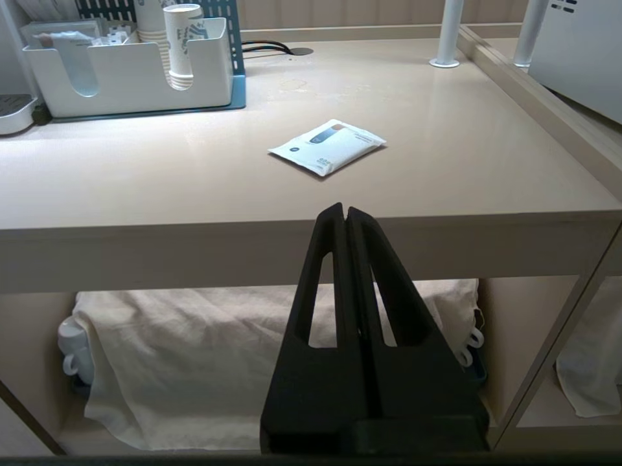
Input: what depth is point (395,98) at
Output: 27.2 inches
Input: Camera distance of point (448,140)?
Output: 22.4 inches
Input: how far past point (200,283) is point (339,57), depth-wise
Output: 15.1 inches
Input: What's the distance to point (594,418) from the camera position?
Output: 30.6 inches
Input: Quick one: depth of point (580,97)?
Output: 24.6 inches
